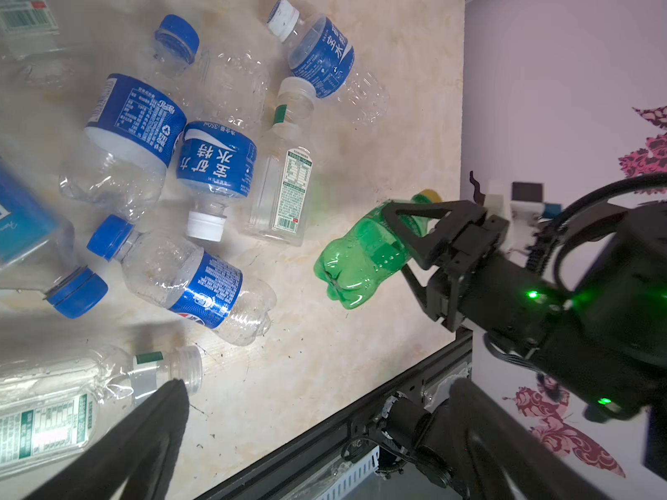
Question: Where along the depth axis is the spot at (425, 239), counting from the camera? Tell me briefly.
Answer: The depth is 23.5 centimetres.

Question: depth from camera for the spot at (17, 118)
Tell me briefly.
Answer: That's 18.0 centimetres.

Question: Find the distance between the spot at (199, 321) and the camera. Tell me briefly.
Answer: I'd estimate 23.7 centimetres.

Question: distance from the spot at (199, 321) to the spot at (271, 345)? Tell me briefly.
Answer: ~12.1 centimetres

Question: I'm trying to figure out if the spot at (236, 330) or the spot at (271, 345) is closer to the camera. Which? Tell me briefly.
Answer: I'd say the spot at (236, 330).

